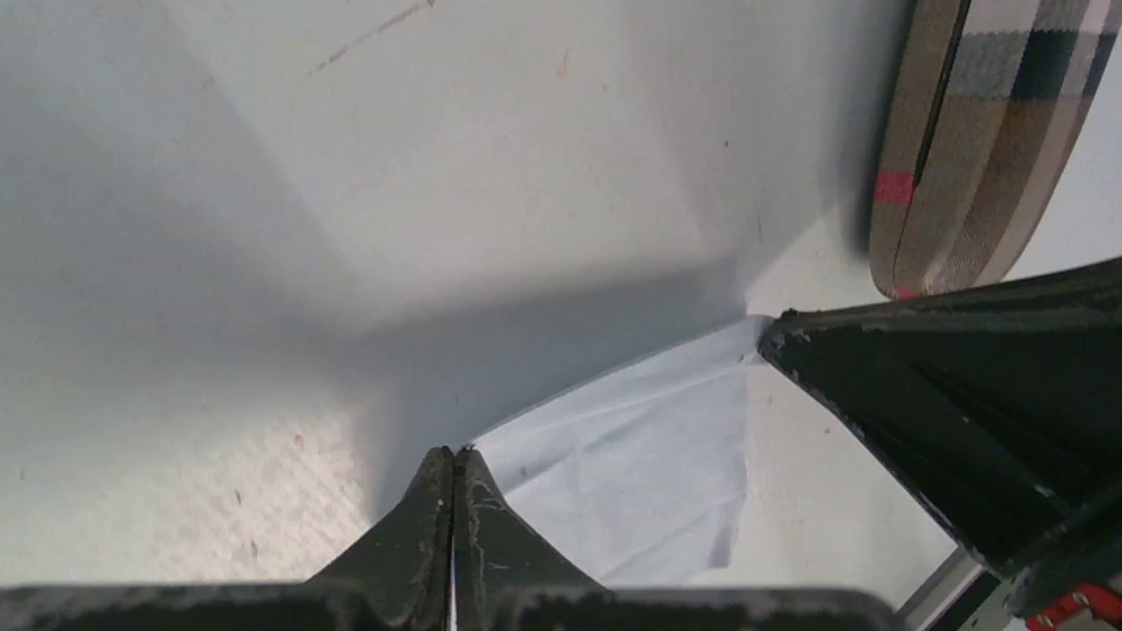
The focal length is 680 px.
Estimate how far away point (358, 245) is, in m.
0.14
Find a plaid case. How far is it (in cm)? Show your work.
Location: (1005, 58)
Opposite edges: (889, 120), (1065, 162)
Size in the image = sqrt((1065 - 889)^2 + (162 - 120)^2) = 181 px
Actual size ≈ 5.2 cm
Distance from the camera = focal length * actual size / size in the image = 680 * 5.2 / 181 = 19.5 cm
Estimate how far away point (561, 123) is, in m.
0.16
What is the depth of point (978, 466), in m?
0.16
